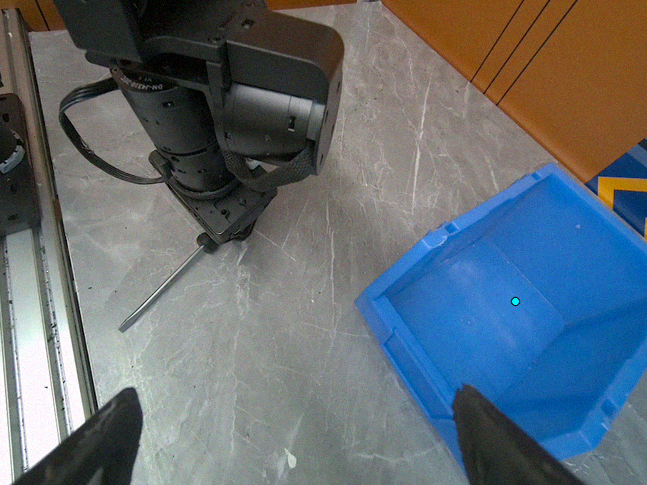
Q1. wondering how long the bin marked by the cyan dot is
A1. approximately 253 millimeters

